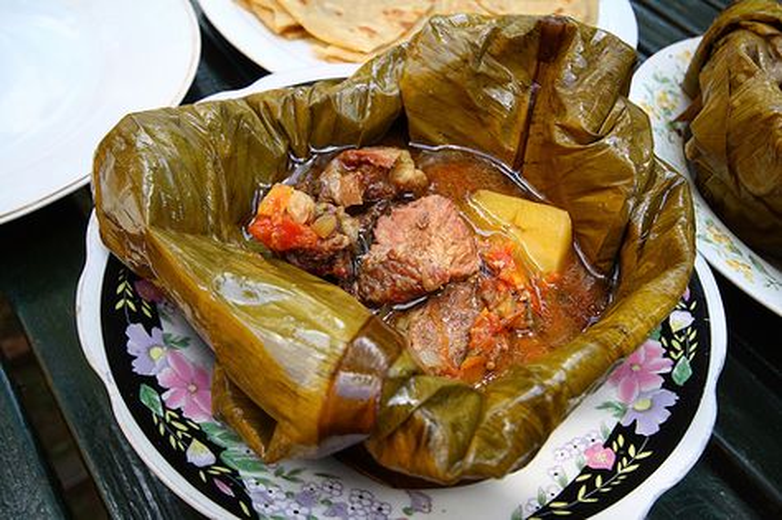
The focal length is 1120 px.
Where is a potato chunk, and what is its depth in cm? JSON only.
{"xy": [527, 228], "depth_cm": 48.1}
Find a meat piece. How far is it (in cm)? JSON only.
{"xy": [418, 251], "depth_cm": 45.6}
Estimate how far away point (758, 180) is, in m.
0.540
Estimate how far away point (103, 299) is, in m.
0.423
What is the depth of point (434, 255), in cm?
45.5
